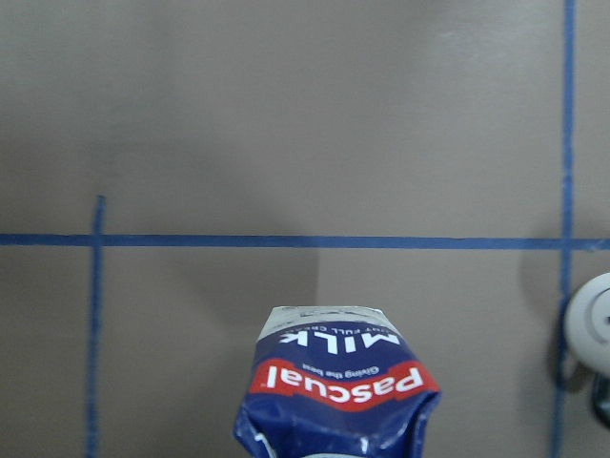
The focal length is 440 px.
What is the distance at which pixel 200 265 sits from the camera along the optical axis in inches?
14.82

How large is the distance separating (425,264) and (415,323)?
0.052 m

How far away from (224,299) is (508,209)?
0.843ft

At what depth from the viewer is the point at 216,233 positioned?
0.376 metres

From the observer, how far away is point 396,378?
19.6 centimetres

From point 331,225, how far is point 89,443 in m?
0.276

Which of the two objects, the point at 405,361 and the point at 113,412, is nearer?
the point at 405,361

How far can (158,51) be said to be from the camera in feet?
1.222

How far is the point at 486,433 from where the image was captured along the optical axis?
0.386 meters

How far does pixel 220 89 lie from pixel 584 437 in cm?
43.9

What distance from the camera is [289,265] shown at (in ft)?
1.245

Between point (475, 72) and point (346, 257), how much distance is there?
194mm

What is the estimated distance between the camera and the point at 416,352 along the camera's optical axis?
1.259 ft

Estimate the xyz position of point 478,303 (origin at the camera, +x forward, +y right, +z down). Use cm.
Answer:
(38.5, 15.1, 6.3)

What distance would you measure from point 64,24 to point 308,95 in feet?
0.698

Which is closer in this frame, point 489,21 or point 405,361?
point 405,361

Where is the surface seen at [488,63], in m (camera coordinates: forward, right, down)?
(0.382, 0.158, -0.145)

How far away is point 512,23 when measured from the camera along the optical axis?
38.2cm

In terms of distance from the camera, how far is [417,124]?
1.251 ft

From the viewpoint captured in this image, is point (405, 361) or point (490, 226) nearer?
point (405, 361)

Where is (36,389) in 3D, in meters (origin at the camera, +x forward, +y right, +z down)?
(0.373, -0.227, 0.134)
